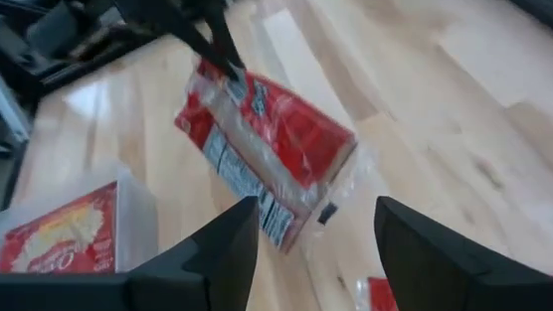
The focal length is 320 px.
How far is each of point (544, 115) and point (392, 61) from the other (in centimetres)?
16.4

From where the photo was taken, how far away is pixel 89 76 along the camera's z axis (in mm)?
631

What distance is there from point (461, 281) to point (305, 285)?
239mm

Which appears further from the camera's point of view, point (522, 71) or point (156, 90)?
point (156, 90)

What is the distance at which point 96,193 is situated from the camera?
1.164 feet

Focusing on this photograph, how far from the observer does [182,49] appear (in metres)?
0.57

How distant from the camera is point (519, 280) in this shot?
5.5 cm

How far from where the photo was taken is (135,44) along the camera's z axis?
0.61m

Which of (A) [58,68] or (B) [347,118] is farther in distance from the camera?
(A) [58,68]

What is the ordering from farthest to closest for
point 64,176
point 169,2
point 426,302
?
1. point 64,176
2. point 169,2
3. point 426,302

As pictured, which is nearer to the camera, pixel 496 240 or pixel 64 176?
pixel 496 240

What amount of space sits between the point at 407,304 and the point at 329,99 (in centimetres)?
32.5

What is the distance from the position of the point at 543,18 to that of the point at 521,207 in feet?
0.76

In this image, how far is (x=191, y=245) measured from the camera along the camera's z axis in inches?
2.81

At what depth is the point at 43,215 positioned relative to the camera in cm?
37.1

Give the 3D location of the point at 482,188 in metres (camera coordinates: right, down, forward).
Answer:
(0.178, 0.028, 0.271)

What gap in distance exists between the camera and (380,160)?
0.32m

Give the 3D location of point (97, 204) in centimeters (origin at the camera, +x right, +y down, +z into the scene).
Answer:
(-18.8, 5.1, 34.5)

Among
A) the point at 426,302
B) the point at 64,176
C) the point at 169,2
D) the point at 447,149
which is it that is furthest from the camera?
the point at 64,176

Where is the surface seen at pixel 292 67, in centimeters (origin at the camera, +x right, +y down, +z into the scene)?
(2.3, -12.2, 44.3)

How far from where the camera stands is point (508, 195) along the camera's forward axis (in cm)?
26.2

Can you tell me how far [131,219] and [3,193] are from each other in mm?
327

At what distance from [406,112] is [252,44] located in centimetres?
27.4
